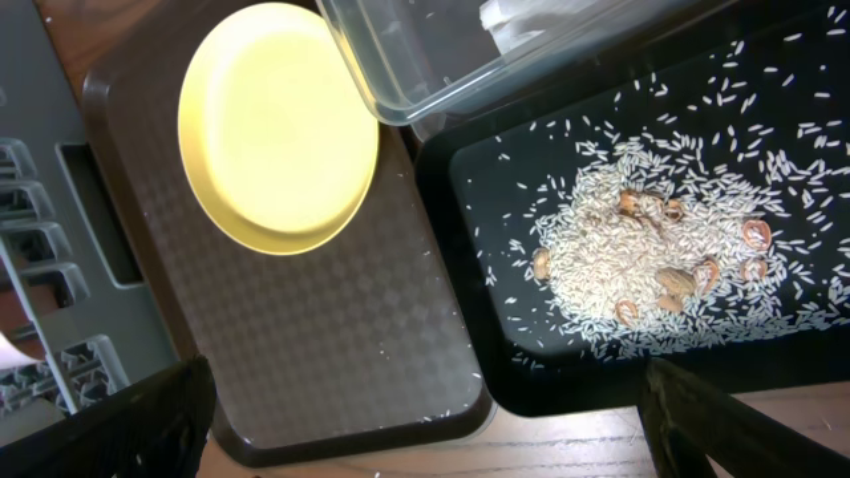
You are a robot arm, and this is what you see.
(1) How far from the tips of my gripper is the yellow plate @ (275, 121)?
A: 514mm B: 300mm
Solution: B
